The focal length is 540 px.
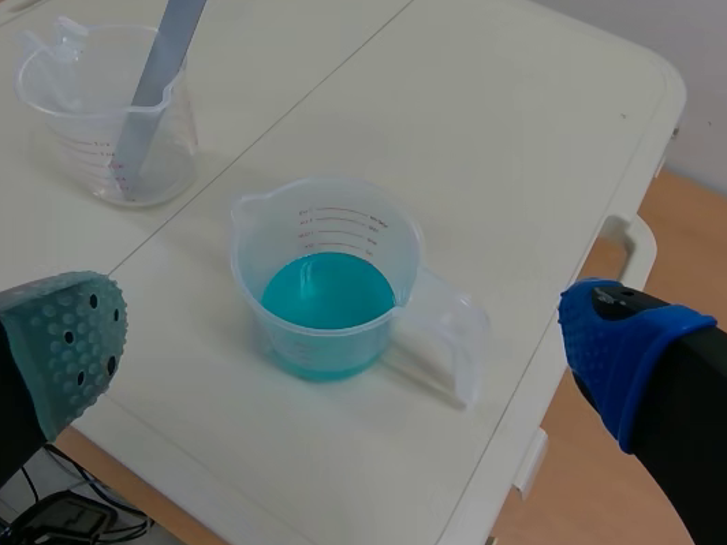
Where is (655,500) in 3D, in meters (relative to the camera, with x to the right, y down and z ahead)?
(0.279, 0.219, 0.489)

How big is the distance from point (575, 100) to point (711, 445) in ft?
1.460

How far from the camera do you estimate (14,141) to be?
398 millimetres

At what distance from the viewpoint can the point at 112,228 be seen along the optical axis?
14.24 inches

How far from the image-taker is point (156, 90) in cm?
33.8

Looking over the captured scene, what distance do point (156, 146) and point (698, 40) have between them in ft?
1.987

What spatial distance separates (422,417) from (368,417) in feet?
0.103

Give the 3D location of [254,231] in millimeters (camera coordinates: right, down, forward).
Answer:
(-56, -21, 281)

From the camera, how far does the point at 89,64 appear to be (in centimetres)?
35.3

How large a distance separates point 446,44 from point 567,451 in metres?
0.404

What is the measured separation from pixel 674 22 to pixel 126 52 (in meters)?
0.582

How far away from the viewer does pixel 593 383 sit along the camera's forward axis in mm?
100

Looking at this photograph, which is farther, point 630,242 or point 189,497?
point 630,242

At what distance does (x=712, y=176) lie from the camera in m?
0.707

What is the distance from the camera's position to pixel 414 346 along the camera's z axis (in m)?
0.326

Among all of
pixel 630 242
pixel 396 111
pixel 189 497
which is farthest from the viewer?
pixel 396 111

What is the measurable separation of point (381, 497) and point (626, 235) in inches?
10.56

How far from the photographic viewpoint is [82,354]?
0.100 m

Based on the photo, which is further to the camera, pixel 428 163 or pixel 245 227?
pixel 428 163

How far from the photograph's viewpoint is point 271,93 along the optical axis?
441 mm

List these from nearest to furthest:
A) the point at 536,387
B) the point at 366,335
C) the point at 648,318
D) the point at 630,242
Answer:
the point at 648,318 → the point at 366,335 → the point at 536,387 → the point at 630,242

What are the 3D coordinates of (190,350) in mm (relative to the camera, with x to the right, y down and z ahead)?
(-101, 46, 318)
